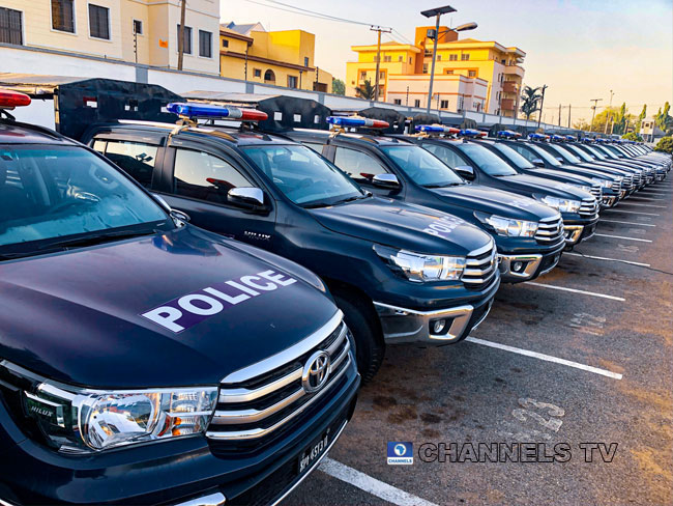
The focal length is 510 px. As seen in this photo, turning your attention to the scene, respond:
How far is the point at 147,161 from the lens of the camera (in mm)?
4371

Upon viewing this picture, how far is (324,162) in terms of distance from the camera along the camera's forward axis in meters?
4.87

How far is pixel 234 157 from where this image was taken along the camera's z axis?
4.00 meters

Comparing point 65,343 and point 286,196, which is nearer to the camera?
point 65,343

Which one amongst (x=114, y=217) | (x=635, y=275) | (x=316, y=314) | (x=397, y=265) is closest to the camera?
(x=316, y=314)

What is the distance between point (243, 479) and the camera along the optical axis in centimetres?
177

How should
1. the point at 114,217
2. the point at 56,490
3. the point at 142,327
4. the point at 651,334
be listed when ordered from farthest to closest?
the point at 651,334 > the point at 114,217 > the point at 142,327 > the point at 56,490

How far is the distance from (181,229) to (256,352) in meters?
1.39

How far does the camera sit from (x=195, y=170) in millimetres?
4180

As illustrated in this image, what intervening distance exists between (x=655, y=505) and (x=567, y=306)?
3.45m

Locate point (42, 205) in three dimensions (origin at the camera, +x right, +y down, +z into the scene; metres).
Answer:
(-1.52, -0.24, 2.61)

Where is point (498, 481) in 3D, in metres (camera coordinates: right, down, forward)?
(0.91, 1.29, 2.85)

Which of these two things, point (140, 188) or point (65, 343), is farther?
point (140, 188)

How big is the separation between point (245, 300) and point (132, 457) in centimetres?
80

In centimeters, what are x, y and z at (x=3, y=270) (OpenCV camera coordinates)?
(-137, 7, 208)

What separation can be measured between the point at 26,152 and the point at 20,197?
0.37 meters

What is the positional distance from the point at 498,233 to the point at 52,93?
16.6 feet

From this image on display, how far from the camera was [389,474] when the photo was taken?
9.42ft

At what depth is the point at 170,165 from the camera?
14.0 feet

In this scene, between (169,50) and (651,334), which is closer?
(651,334)

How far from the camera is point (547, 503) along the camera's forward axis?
268 centimetres

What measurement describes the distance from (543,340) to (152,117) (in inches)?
218

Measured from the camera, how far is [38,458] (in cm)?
154
